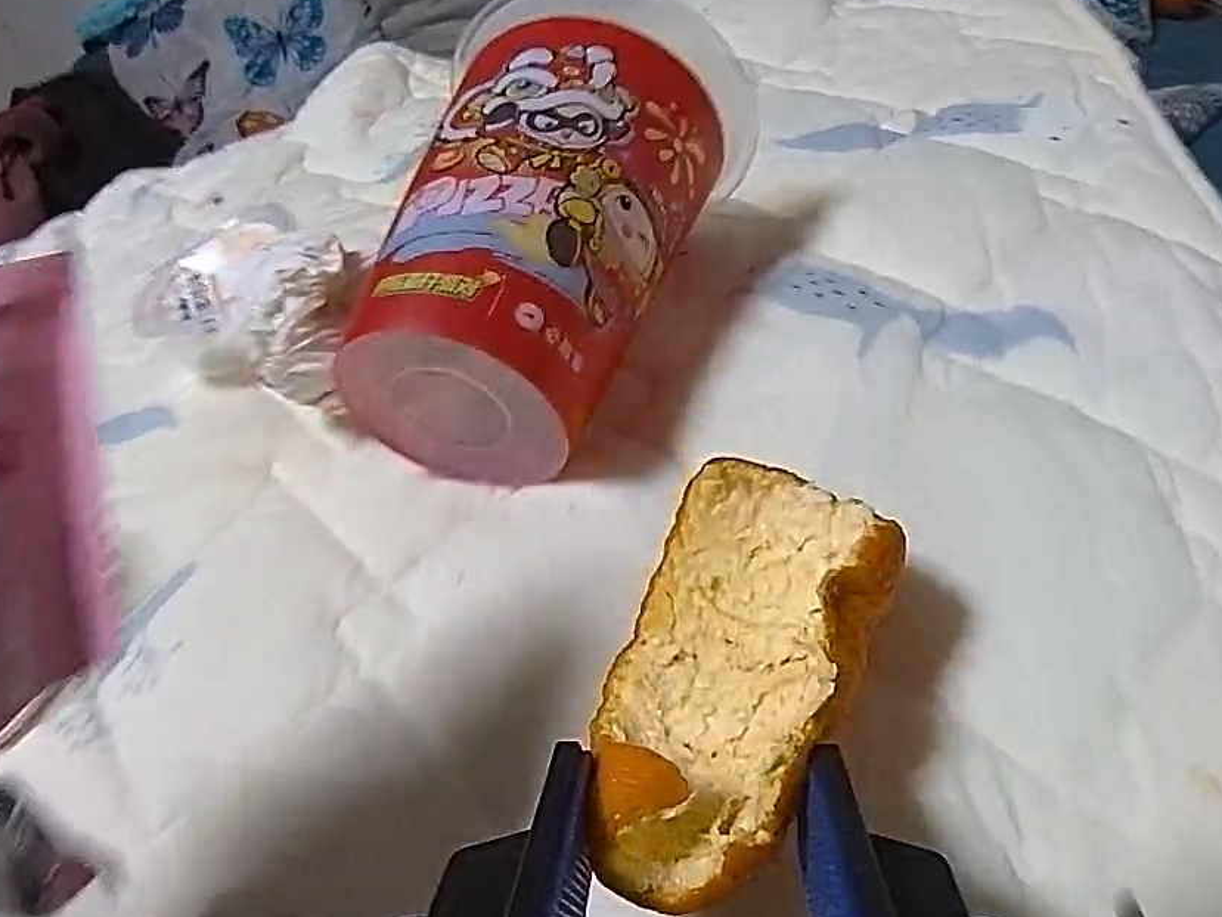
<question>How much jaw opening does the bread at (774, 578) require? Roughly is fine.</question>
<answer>0.03 m</answer>
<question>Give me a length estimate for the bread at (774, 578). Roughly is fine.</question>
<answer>0.06 m</answer>
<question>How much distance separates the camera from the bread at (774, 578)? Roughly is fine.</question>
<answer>0.13 m</answer>
